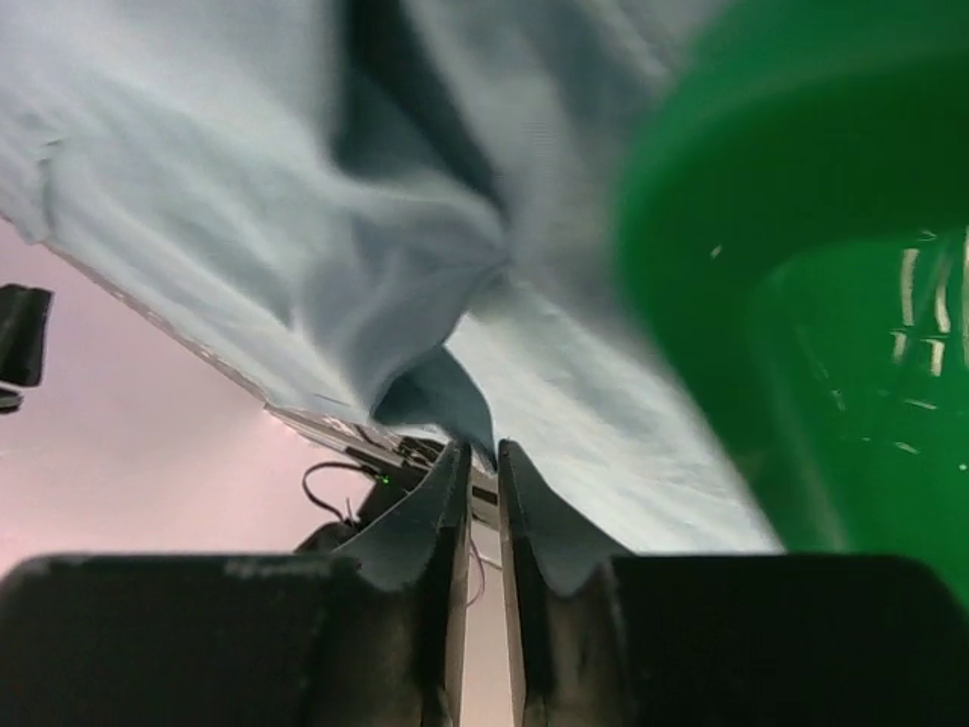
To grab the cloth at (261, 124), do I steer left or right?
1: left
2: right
1
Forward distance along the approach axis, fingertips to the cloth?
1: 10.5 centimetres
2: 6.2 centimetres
2
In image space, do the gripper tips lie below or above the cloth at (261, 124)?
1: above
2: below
2
